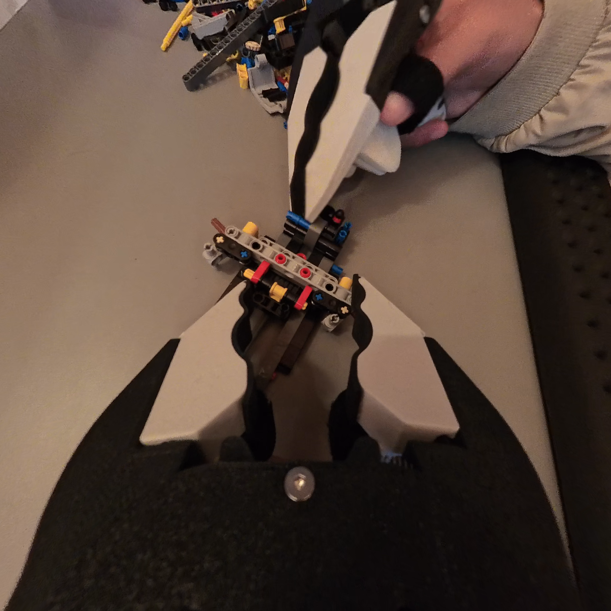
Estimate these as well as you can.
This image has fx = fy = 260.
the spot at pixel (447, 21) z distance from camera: 0.138 m
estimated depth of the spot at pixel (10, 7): 0.206 m
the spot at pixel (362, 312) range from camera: 0.105 m
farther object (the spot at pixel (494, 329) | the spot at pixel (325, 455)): the spot at pixel (494, 329)
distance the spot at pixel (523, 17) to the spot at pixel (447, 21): 0.064 m
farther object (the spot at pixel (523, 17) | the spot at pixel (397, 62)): the spot at pixel (523, 17)
